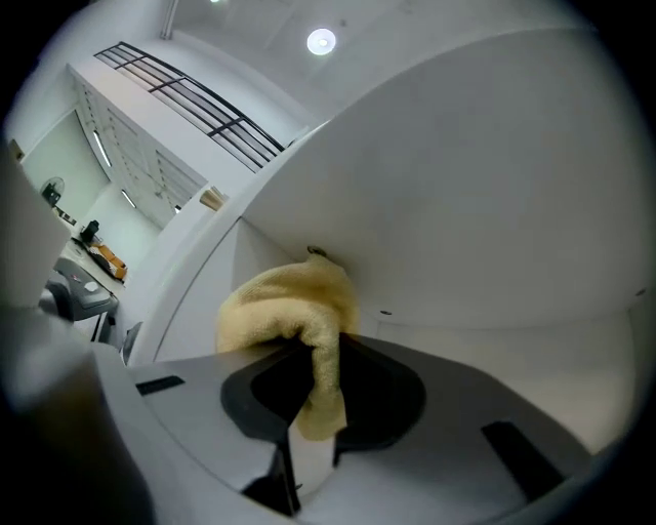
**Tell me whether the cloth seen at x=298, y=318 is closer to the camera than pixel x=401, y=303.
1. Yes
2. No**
1

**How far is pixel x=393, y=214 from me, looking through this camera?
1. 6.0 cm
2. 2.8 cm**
1

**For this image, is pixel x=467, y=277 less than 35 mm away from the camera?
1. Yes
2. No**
2

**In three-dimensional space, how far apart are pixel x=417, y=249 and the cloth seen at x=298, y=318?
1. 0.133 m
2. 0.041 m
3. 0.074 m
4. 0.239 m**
3

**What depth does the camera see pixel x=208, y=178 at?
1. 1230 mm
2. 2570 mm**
1

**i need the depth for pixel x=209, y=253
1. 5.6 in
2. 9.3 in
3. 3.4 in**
3

